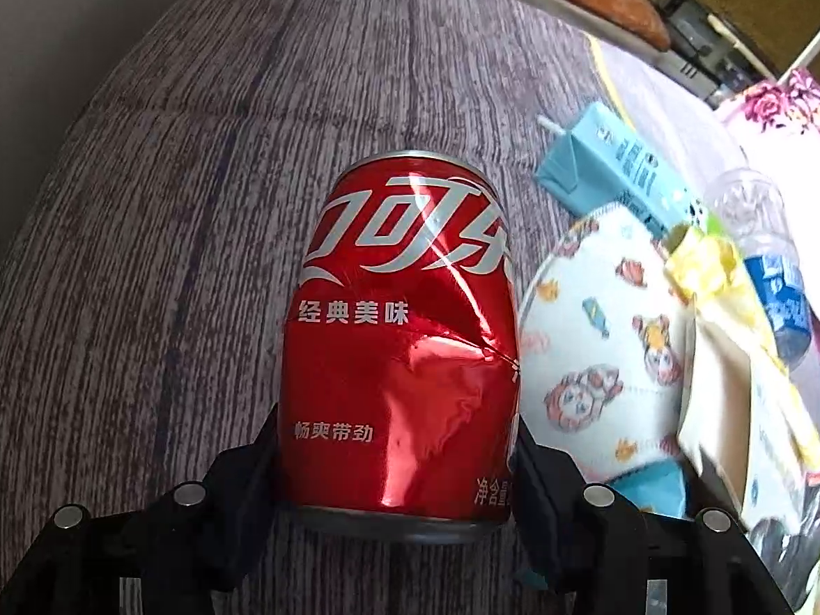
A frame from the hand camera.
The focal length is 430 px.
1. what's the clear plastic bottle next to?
it's next to a crumpled yellow item.
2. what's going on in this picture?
a black gripper is around a red drink can over a grey wood-grain surface, with a carton, a plastic bottle and other packaging off to the right.
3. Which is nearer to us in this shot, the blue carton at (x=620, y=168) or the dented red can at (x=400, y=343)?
The dented red can, it seems.
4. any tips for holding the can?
grip it gently, the thin metal bends easily
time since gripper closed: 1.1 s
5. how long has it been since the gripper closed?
1.1 s
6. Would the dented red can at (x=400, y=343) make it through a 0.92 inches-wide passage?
no
